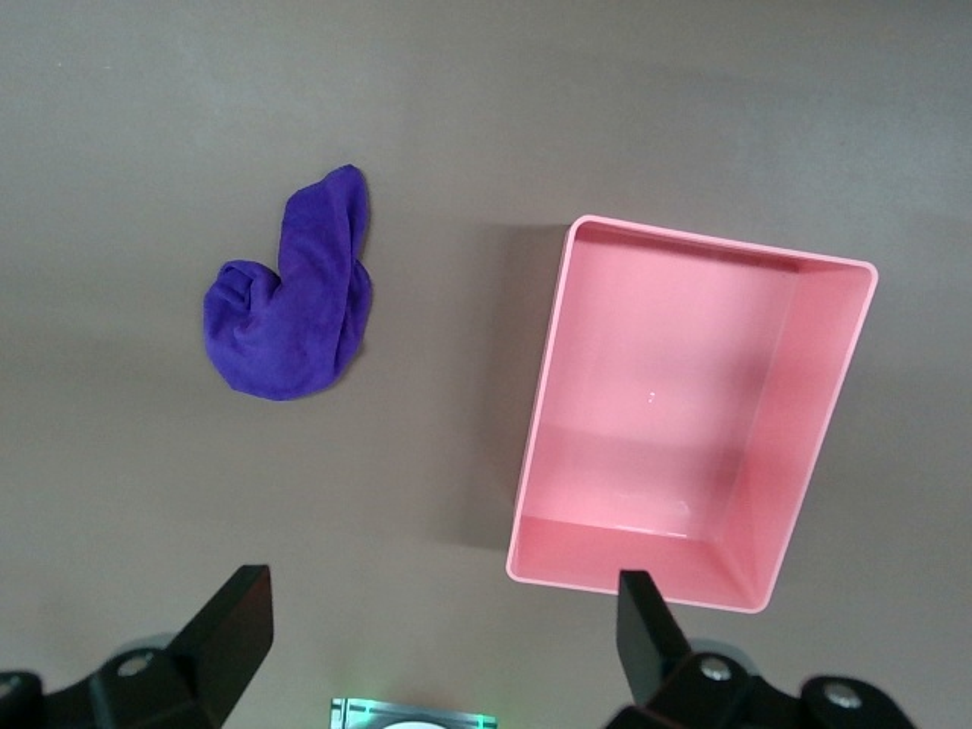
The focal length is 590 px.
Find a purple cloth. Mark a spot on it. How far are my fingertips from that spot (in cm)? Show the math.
Where the fingertips would meet: at (451, 580), depth ≈ 16.4 cm
Purple cloth: at (281, 334), depth ≈ 52.7 cm
Ahead = object depth - fingertip depth = 52.7 - 16.4 = 36.3 cm
Right of the fingertips ≈ -17.6 cm
Down from the fingertips ≈ -8.9 cm
Total distance = √(ahead² + right² + down²) = √(36.3² + (-17.6)² + (-8.9)²) = 41.3 cm
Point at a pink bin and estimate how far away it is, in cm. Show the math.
Pixel: (700, 350)
Edges: (538, 392), (820, 445)
Size in pixels = √((820 - 538)² + (445 - 392)²) = 287 px
Real size ≈ 24.9 cm
Distance = focal length × real size / size in pixels = 590 × 24.9 / 287 = 51.2 cm
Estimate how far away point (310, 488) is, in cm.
61.4
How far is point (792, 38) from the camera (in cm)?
49.4
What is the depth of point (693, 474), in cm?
60.3
